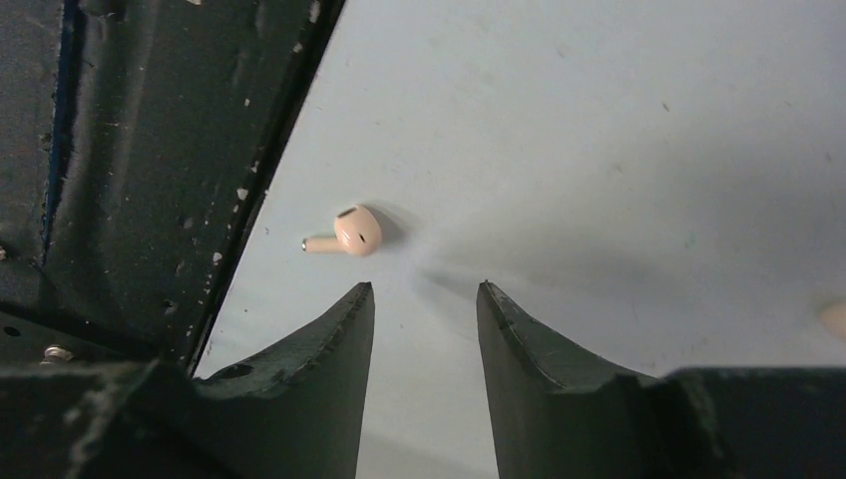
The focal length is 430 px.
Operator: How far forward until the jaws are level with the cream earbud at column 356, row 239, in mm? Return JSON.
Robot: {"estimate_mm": 18}
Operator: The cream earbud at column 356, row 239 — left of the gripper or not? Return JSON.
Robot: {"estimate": true}
